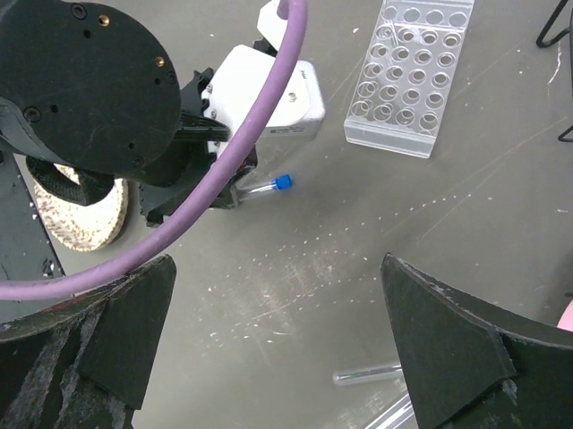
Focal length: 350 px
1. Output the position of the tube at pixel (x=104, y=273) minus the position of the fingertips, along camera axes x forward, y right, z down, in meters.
(-0.030, -0.059, -0.001)
